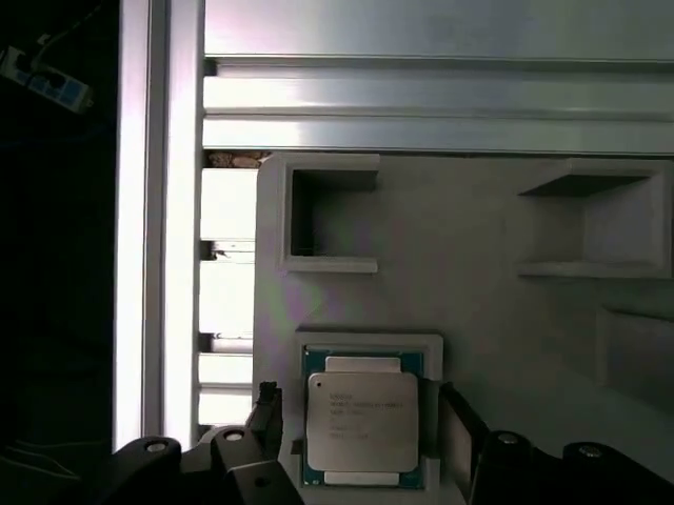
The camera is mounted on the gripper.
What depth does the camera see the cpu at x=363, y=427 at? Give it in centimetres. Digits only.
15.6
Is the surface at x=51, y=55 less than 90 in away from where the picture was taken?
Yes.
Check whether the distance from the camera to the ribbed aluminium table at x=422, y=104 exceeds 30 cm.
No.
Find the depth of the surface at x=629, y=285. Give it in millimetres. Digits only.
171
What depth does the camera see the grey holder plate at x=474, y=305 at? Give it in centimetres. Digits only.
17.1
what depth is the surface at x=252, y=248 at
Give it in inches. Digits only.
7.1
